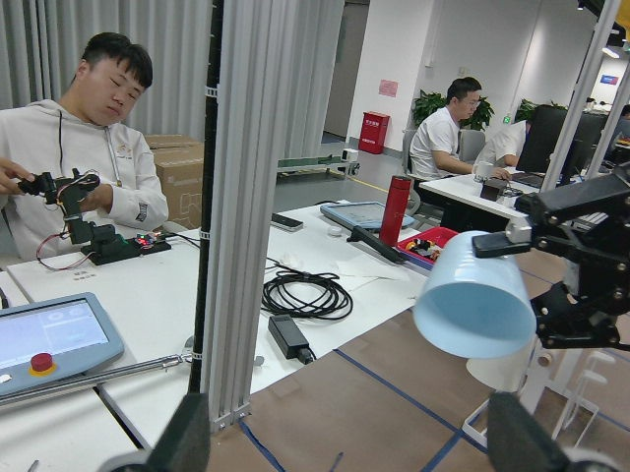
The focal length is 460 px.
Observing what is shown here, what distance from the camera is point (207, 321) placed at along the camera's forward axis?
52.0cm

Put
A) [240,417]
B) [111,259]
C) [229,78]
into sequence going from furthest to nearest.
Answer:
[111,259] > [240,417] > [229,78]

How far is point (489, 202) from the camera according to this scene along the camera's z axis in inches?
83.34

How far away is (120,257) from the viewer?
1103mm

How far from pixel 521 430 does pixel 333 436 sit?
53.3cm

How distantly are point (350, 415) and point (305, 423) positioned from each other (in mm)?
70

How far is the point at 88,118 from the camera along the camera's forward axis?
122.6cm

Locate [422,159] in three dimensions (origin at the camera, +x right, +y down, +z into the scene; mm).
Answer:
(690, -513, 2992)

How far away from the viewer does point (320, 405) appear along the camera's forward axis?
65.8cm

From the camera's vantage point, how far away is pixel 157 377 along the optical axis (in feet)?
2.495

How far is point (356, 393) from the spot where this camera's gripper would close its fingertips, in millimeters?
564

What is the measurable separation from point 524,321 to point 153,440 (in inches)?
21.20

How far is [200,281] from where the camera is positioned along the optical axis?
20.22 inches

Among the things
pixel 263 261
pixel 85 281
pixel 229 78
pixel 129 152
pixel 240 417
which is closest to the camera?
pixel 229 78

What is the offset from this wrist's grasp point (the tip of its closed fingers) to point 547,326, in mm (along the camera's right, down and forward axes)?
(178, 16, 218)

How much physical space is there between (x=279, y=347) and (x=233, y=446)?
0.323 metres

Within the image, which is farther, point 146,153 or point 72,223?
point 146,153

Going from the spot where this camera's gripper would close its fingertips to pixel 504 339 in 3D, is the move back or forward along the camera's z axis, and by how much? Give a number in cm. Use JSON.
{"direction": "forward", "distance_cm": 19.5}

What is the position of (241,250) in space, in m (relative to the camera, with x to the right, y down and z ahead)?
(-0.081, 0.013, 0.486)

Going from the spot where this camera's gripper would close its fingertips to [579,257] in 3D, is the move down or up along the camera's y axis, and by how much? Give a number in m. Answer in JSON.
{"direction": "up", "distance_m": 0.043}

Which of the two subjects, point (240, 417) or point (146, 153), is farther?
point (146, 153)

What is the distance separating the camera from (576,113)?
1.256 m

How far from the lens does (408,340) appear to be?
849mm

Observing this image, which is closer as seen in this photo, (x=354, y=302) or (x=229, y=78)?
(x=229, y=78)

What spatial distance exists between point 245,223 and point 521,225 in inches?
10.47

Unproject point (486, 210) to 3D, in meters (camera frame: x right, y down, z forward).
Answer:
(0.789, -0.126, 2.127)

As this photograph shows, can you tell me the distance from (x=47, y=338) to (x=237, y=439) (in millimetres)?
399
